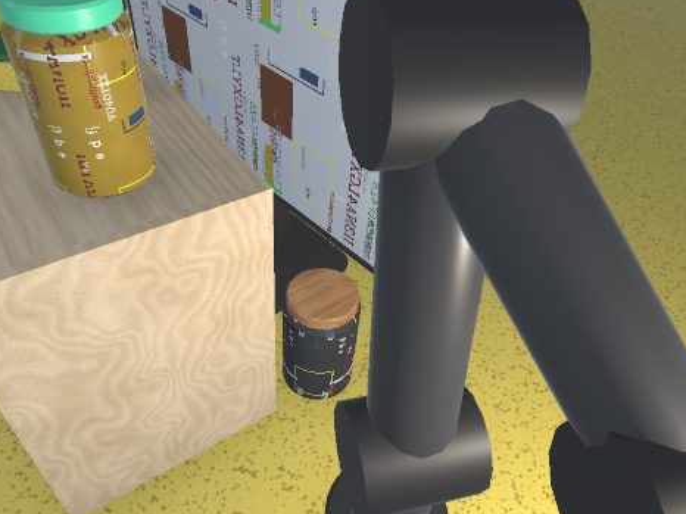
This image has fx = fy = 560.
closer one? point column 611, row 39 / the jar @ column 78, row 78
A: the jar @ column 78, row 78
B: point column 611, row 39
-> A
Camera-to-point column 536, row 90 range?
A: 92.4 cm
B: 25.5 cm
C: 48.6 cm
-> B
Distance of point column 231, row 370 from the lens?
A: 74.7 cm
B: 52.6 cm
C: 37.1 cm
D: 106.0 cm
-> B
